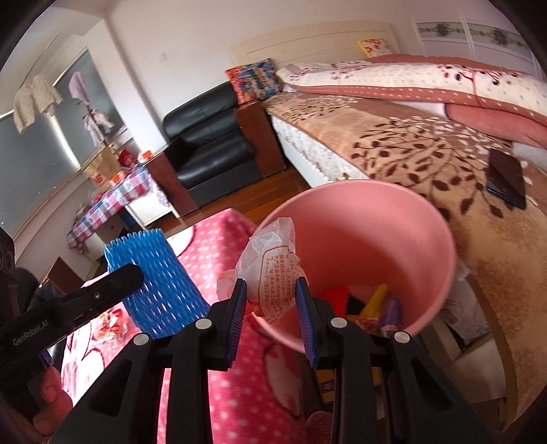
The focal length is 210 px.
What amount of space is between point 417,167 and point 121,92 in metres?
2.319

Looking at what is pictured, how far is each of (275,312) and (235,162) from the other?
1370 millimetres

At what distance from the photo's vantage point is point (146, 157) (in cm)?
147.6

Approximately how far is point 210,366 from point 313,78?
1.253 metres

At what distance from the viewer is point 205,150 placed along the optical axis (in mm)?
1437

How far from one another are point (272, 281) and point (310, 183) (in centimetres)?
98.2

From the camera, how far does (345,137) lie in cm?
44.8

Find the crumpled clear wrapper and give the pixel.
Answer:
(274, 266)

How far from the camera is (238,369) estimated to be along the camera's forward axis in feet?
0.556

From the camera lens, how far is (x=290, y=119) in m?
0.781

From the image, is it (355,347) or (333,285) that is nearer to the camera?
(355,347)

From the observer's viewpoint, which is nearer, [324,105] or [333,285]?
[333,285]

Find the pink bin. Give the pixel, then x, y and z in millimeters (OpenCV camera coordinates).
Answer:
[369, 219], at (141, -19, 282)

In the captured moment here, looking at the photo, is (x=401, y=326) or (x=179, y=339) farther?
(x=401, y=326)

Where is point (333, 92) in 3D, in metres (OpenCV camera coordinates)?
(0.278, -0.630, 0.769)

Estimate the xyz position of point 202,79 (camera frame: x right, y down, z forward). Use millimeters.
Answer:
(-643, -1421, 1499)

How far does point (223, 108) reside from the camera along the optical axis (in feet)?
5.052

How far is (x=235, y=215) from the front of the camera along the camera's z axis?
0.370 metres

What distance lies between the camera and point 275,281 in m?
0.120

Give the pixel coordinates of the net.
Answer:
(154, 280)
